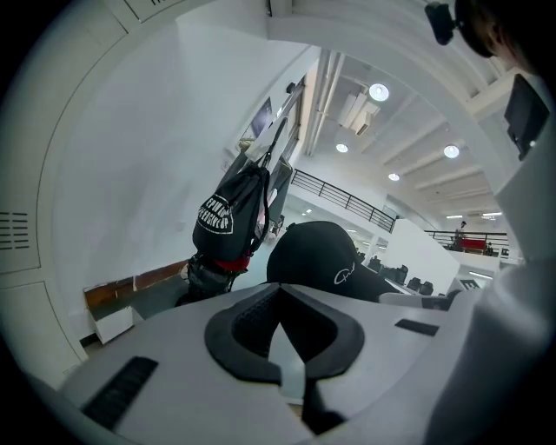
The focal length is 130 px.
I'd like the distance from the camera to the point at 169,144. Answer in a sentence.
Answer: The z-distance from the camera to the point at 169,144 is 0.58 m.
Camera-to-point at 376,241 range? Answer in a sentence.
Answer: The distance from the camera to the point at 376,241 is 5.79 m.
Tell me the distance between the camera and the point at 299,124. Answer in a sentence.
Answer: The point at 299,124 appears at a camera distance of 4.25 m.
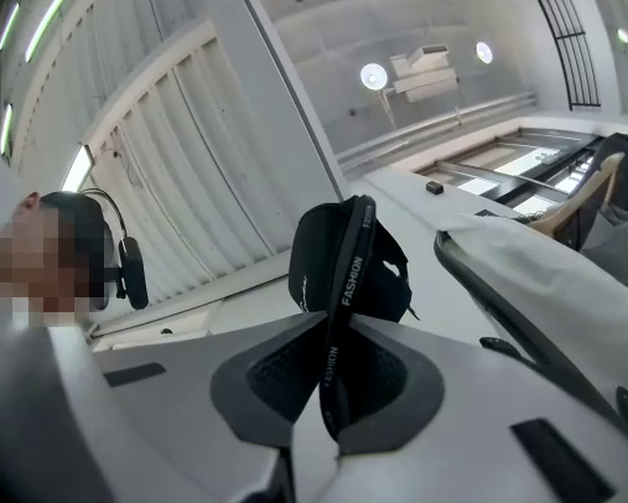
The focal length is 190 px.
I'd like the distance from the camera to the point at 213,317. Answer in a sentence.
Answer: The z-distance from the camera to the point at 213,317 is 1.51 m.
Camera-to-point at 366,167 range? Answer in a sentence.
Answer: The distance from the camera to the point at 366,167 is 3.07 m.
Tell me the distance between the camera and the point at 232,321. Answer in a sentence.
Answer: The point at 232,321 appears at a camera distance of 1.36 m.
